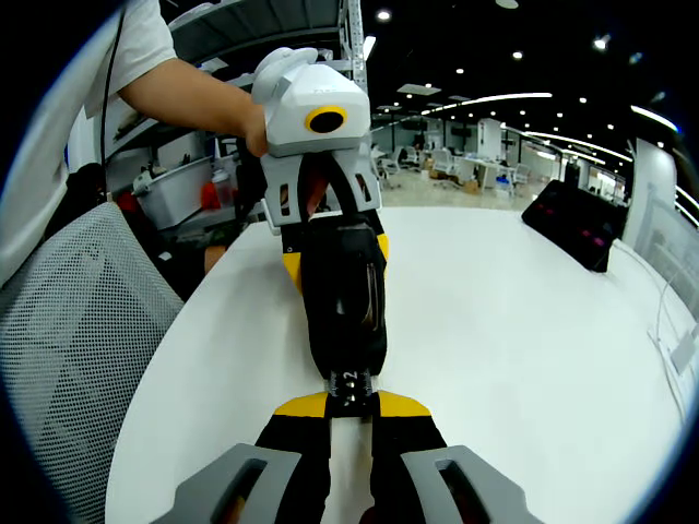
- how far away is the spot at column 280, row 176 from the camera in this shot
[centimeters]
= 16.4
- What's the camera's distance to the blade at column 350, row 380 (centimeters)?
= 12.1
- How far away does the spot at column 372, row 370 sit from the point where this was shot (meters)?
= 0.126
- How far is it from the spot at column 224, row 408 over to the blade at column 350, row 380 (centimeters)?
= 8.4
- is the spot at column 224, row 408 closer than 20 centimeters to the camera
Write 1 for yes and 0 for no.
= 1
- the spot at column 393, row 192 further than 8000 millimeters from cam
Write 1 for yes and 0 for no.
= 0
